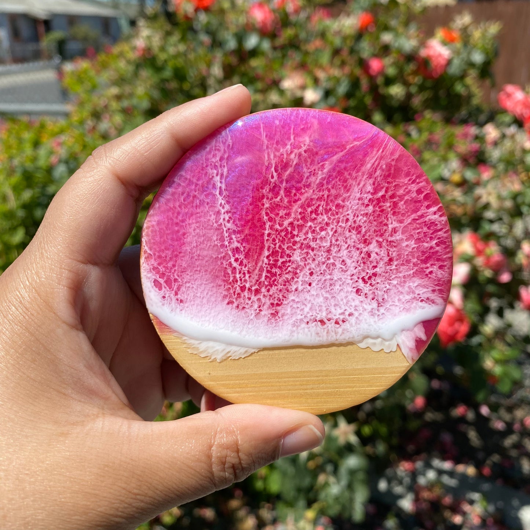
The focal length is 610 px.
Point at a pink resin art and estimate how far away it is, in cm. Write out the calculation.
Location: (298, 240)
Edge pixels: (143, 238), (450, 242)
Apparent size = sqrt((450 - 143)^2 + (242 - 238)^2) = 307 px
Real size ≈ 10.0 cm
Depth = focal length * real size / apparent size = 610 * 10.0 / 307 = 19.9 cm
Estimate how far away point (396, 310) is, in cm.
20.0
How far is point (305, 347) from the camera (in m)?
0.20
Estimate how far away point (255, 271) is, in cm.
19.9
